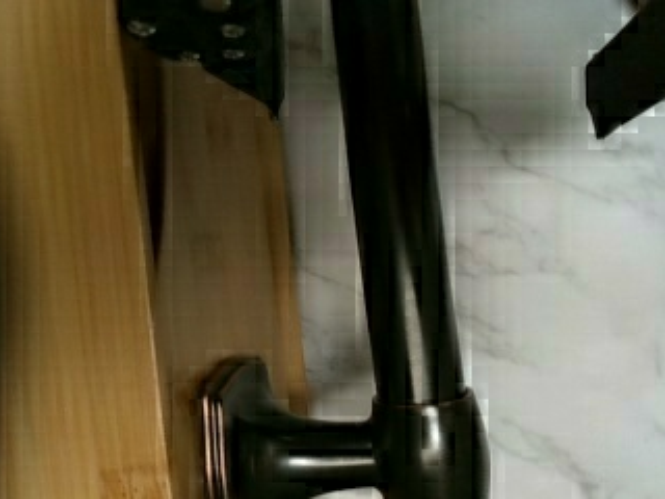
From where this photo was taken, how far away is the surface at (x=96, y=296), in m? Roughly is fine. Around 0.12m
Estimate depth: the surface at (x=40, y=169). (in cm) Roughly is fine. Around 12cm
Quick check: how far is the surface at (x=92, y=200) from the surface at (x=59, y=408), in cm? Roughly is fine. Around 4cm
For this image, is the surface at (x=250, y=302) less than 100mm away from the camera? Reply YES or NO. NO
